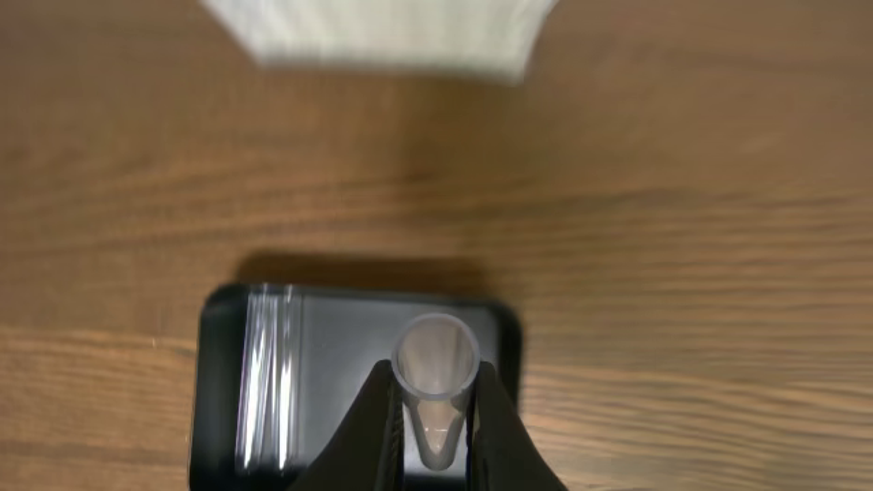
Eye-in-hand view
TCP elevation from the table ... 189 mm.
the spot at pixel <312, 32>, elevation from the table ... 21 mm.
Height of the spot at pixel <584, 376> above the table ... 0 mm.
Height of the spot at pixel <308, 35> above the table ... 17 mm.
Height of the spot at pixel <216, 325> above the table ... 33 mm.
